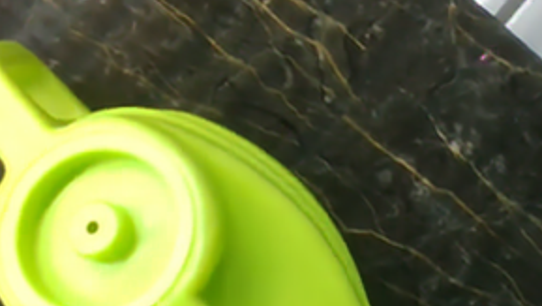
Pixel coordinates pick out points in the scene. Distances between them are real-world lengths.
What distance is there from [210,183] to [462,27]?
0.22m

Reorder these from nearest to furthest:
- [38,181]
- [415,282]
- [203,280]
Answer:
[203,280], [38,181], [415,282]

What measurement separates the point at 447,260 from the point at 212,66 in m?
0.17

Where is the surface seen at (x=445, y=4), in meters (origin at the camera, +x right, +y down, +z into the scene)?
(0.097, -0.083, 0.469)

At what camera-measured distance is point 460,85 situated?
1.537ft

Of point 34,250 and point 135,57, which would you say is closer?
point 34,250

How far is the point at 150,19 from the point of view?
0.47 metres

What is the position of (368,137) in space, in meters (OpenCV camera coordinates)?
(0.054, -0.008, 0.468)

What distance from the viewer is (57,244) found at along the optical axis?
1.027ft

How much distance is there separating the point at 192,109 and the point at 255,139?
3.8 cm

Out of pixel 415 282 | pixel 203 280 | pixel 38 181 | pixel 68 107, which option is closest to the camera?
pixel 203 280

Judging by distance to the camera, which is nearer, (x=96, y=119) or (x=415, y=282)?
(x=96, y=119)

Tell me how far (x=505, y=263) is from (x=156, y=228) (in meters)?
0.24

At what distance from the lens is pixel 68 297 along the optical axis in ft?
1.00

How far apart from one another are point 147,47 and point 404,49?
139 mm

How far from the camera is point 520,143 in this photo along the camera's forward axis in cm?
46.7

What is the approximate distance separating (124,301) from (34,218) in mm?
46

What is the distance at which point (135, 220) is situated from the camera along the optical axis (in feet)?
1.01

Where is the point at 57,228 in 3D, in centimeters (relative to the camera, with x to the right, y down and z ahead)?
(-7.5, 2.7, 31.5)

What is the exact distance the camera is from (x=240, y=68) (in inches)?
18.48

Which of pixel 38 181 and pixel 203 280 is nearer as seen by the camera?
pixel 203 280

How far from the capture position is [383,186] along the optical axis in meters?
0.47

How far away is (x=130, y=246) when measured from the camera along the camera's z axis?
30.5 centimetres
